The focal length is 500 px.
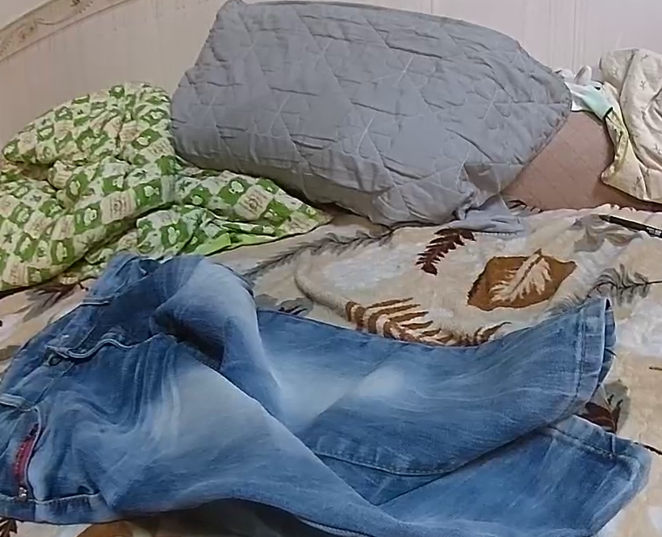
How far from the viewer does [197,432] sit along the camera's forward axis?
279 millimetres

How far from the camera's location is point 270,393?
0.340 metres

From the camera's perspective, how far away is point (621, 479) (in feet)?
0.702

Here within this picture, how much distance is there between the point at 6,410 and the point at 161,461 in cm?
21.8

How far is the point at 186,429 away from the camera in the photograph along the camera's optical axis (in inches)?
11.39

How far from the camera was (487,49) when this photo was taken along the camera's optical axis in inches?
26.67

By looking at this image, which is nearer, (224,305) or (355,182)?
(224,305)

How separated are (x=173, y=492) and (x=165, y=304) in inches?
9.29

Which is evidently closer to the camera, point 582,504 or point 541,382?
point 582,504

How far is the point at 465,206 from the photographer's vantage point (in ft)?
2.125

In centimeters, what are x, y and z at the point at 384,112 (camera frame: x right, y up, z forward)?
(6.4, 21.8, 66.0)

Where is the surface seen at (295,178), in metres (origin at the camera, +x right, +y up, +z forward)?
(-0.053, 0.129, 0.700)

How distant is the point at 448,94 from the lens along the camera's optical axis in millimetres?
661

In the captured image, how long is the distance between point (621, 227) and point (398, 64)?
402 mm

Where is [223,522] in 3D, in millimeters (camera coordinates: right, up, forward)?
(-68, -142, 258)

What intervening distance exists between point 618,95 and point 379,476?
789 mm

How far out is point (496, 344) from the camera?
344 millimetres

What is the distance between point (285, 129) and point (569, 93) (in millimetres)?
447

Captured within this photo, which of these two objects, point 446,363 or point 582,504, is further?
point 446,363

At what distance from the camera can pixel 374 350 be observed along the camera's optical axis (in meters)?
0.411

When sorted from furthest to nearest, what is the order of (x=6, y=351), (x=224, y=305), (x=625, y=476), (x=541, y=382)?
(x=6, y=351), (x=224, y=305), (x=541, y=382), (x=625, y=476)

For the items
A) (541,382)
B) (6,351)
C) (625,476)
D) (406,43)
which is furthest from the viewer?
(406,43)

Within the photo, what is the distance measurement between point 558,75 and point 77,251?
764mm
